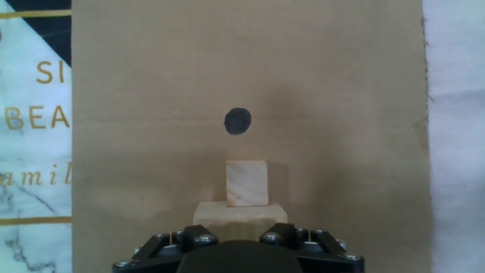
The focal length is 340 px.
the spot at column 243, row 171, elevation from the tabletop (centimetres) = 7.6
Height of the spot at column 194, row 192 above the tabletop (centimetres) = 0.0
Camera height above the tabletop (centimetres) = 27.8
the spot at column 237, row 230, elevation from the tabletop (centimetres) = 9.8
